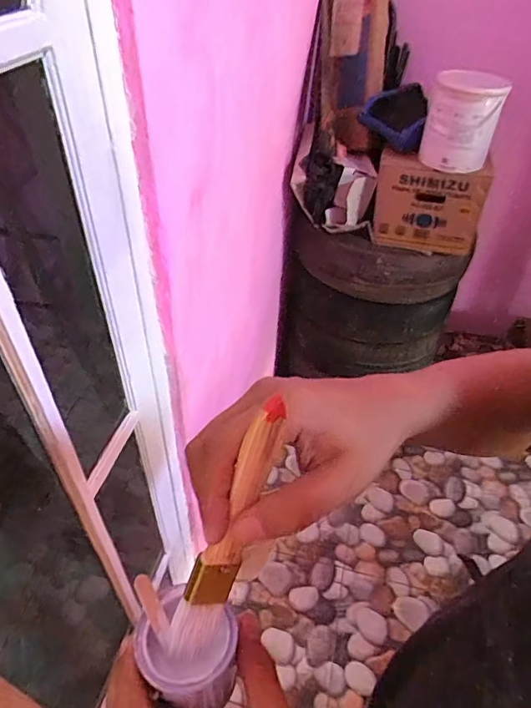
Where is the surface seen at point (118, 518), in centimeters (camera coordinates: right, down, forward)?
(-43.3, 48.5, 140.8)

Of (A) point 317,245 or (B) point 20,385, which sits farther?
(A) point 317,245

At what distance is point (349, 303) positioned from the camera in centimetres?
157.3

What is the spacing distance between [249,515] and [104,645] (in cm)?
141.7

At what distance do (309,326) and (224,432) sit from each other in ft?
4.659

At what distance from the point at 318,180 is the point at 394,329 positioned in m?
0.580

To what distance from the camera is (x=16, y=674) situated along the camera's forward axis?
49.45 inches

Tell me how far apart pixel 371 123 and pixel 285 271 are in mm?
489

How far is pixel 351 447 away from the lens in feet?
0.819

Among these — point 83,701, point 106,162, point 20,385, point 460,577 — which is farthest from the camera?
point 460,577

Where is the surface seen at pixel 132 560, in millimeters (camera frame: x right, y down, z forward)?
(-388, 602, 1395)

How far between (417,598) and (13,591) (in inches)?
45.53

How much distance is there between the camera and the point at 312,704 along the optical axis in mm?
1212

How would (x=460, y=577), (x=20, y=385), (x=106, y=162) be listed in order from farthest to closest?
(x=460, y=577)
(x=106, y=162)
(x=20, y=385)

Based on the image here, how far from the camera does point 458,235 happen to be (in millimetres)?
1368

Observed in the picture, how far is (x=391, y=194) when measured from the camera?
134.6cm

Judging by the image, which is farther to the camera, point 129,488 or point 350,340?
point 350,340

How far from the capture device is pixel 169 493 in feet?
3.043

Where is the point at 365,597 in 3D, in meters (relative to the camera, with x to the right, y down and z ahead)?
(0.293, 0.715, 1.407)

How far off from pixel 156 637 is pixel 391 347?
5.053 feet

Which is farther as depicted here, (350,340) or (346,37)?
(350,340)

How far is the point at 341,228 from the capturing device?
4.773 ft

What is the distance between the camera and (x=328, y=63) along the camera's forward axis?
1446mm
